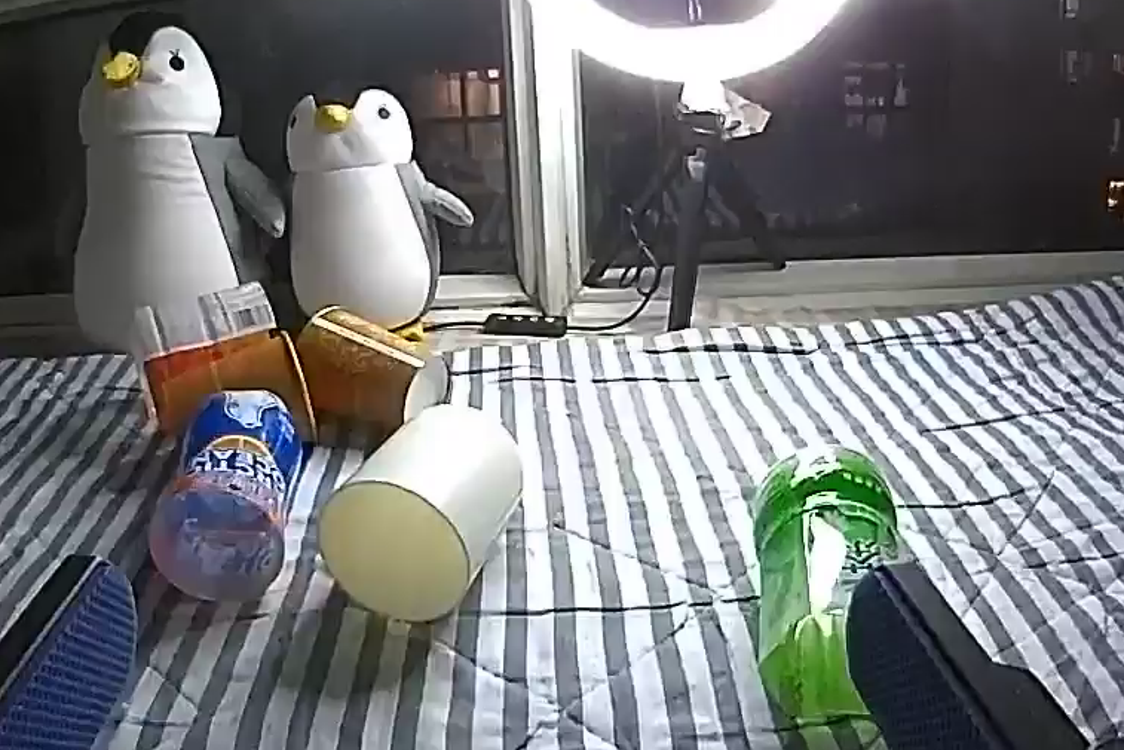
Tap the green bottle seen at (824, 507) on its left side, camera view. Does the green bottle seen at (824, 507) end up farther or closer, relative to the cream-white cup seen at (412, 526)?
(A) closer
(B) farther
Answer:
B
Going straight to the cream-white cup from the green bottle seen at (824, 507), does the wrist move toward the image's left or right side?
(A) left
(B) right
Answer:
A
